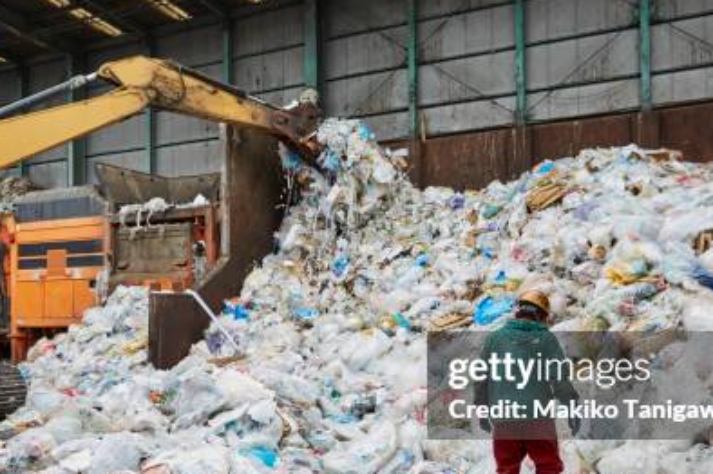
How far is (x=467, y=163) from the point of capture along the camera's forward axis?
11923 millimetres

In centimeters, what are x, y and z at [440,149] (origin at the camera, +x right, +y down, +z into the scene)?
(137, -143, 1216)

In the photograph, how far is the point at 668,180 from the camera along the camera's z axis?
7.89 metres

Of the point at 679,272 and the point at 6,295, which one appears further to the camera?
the point at 6,295

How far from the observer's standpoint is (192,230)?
9115 millimetres

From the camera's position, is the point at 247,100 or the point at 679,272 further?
the point at 247,100

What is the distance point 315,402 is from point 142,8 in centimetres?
1275

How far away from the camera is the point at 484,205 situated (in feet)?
29.4

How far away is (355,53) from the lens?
47.5 feet

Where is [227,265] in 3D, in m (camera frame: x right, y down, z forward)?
(-1.50, 0.33, 8.50)

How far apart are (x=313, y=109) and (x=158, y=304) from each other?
347 centimetres

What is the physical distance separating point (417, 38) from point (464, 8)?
994 mm

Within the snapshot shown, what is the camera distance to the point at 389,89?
555 inches

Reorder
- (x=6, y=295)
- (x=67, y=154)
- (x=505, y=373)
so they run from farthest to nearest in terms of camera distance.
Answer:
(x=67, y=154) > (x=6, y=295) > (x=505, y=373)

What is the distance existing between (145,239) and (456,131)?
6.27 metres

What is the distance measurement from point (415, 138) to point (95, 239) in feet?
19.6

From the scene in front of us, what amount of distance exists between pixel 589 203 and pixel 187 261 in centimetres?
474

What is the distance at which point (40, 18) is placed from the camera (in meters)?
16.4

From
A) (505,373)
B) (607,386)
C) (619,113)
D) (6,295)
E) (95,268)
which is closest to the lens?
(505,373)

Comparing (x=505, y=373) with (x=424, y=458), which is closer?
(x=505, y=373)

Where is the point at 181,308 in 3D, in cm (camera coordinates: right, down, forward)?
(-182, 74, 760)

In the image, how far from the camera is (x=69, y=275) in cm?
1035

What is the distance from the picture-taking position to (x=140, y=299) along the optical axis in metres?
9.07
